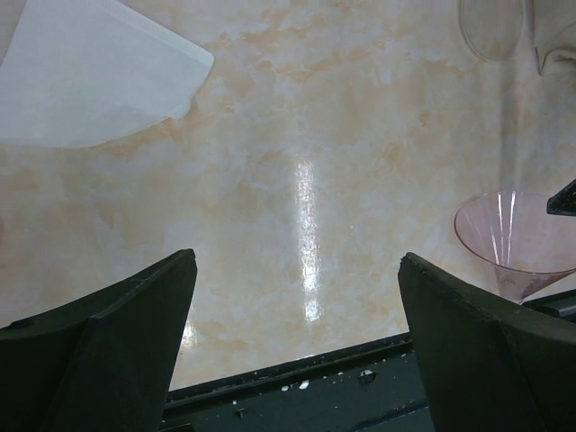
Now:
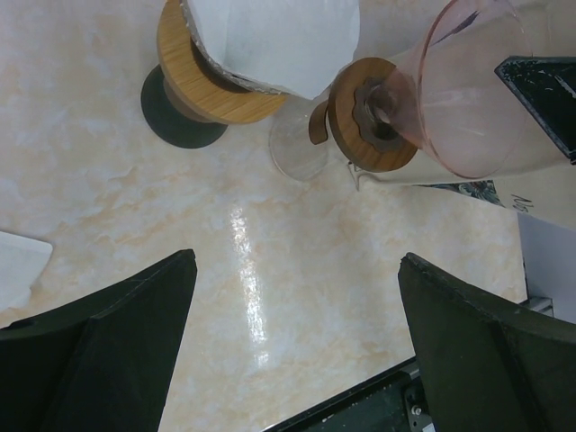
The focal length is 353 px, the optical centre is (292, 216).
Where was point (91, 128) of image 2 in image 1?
out of view
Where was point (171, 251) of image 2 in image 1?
[333, 98]
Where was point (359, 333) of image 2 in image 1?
[512, 248]
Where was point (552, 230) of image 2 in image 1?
out of view
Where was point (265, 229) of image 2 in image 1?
[434, 96]
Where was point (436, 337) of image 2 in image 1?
on the gripper
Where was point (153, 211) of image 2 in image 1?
[320, 43]
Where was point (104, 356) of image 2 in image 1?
on the gripper
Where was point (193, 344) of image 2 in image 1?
[343, 214]
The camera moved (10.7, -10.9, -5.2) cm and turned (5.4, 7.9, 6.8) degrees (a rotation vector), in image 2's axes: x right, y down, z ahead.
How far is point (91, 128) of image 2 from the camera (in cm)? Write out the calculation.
Same point in image 1: out of view, so can't triangulate
Depth by eye ≈ 32.7 cm
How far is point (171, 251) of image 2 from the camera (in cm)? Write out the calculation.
Same point in image 1: (333, 98)
Lens distortion: small
With the camera's turn undone = (333, 98) rotated by (-5.4, -7.9, -6.8) degrees = (272, 133)
Disparity in y = 133 - 251 = -118 px
Pixels from centre = 133 - 216 = -83 px
Depth = (focal length × move down - pixels from centre × move ahead) / disparity = (353 × (-10.9) - (-83) × (-5.2)) / (-118) = (-3847.7 - 431.6) / (-118) = -4279.3 / (-118) = 36.3 cm
